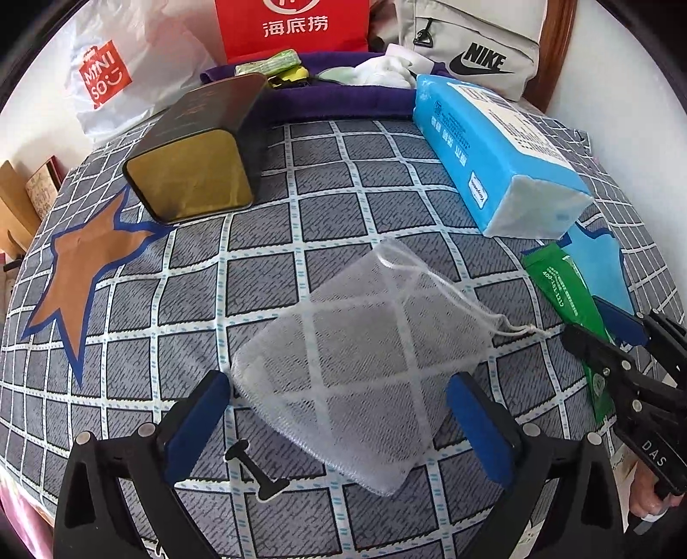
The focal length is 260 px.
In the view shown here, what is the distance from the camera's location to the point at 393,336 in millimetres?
119

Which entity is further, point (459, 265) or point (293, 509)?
point (459, 265)

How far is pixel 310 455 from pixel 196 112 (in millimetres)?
197

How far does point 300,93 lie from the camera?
0.598 ft

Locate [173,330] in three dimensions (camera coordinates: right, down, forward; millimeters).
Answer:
(-86, 16, 117)

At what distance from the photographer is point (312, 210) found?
15.4cm

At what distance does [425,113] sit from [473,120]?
3.03 inches

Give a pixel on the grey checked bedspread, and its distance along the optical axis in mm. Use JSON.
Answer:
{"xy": [266, 224], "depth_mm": 149}

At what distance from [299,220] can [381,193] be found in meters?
0.058

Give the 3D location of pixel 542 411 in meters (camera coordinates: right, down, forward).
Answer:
(0.110, 0.061, 0.101)

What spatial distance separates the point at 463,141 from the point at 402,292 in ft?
0.375

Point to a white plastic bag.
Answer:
(129,60)

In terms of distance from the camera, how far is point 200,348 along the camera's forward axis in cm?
11.4

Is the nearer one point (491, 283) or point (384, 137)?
point (491, 283)

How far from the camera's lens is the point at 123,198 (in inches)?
6.73

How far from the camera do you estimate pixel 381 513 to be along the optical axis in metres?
0.084

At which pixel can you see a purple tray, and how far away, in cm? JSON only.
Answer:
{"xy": [335, 99], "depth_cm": 19.1}

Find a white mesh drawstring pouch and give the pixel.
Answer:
(361, 361)

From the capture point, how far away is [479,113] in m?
0.127

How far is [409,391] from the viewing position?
10.8 centimetres
